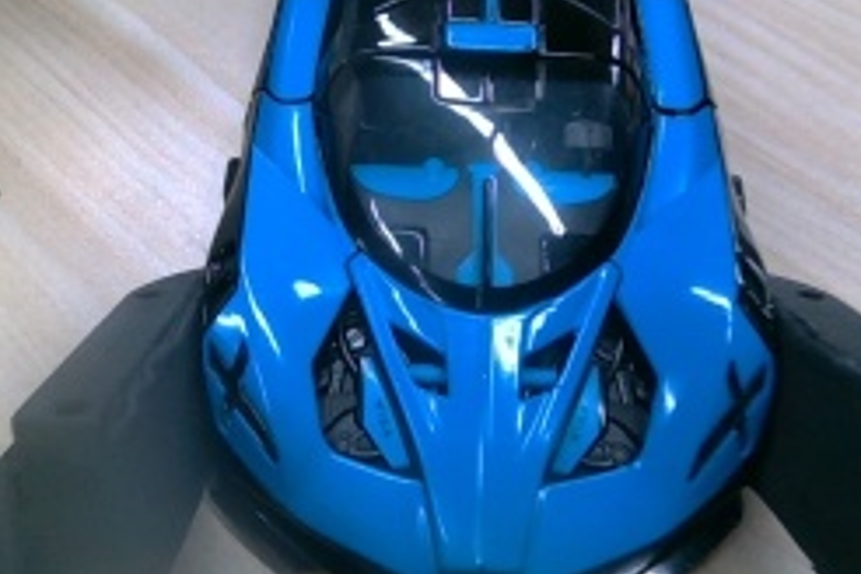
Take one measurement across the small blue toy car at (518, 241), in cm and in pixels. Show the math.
Real size ≈ 5.8 cm
Edges: (215, 241), (750, 241)
Apparent size = 750 − 215 = 535 px
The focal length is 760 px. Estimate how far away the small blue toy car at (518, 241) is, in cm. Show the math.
Depth = focal length × real size / apparent size = 760 × 5.8 / 535 = 8.2 cm
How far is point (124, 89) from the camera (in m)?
0.137
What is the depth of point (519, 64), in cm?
8.4
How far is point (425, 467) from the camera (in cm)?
8.1
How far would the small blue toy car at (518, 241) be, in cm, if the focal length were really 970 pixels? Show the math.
Depth = focal length × real size / apparent size = 970 × 5.8 / 535 = 10.5 cm
